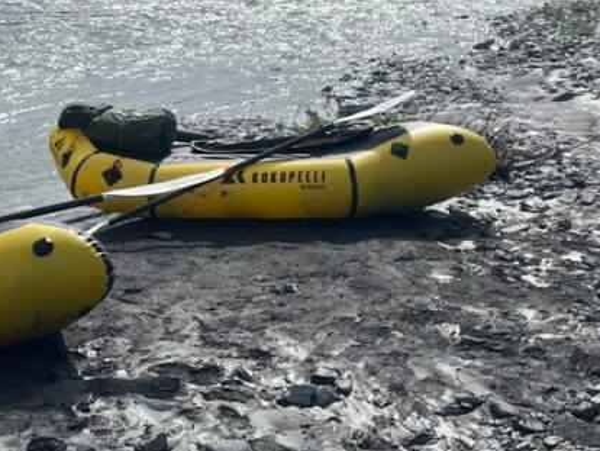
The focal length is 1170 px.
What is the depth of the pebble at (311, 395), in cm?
724.8
